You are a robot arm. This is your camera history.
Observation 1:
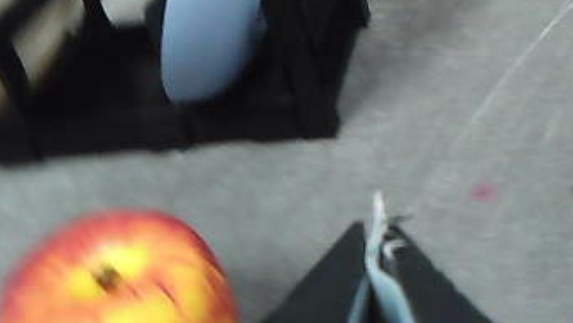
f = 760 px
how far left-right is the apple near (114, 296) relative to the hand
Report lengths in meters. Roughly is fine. left 0.08
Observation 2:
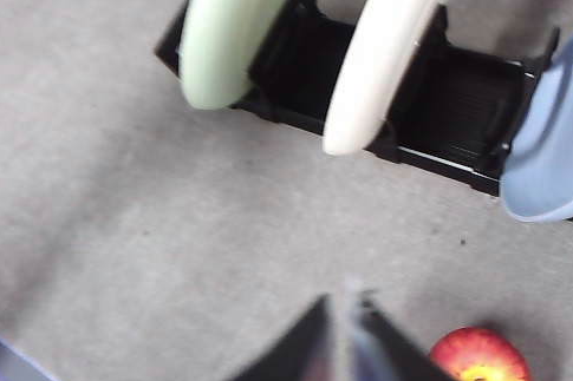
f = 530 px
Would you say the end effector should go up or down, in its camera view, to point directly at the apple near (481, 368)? down
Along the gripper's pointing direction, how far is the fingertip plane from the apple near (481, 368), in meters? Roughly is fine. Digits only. 0.16
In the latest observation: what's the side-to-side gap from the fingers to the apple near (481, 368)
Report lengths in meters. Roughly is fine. right 0.08
